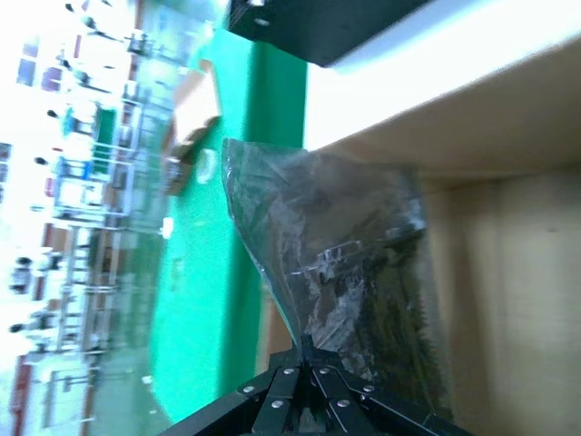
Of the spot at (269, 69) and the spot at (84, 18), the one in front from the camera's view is the spot at (269, 69).
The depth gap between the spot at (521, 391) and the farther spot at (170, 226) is 95 centimeters.
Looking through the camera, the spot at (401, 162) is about 28 centimeters away.
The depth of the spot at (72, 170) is 591 centimeters.
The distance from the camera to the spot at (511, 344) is 29 centimeters.
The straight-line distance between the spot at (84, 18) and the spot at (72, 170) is 288 centimeters.
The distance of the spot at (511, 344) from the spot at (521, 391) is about 4 centimeters.
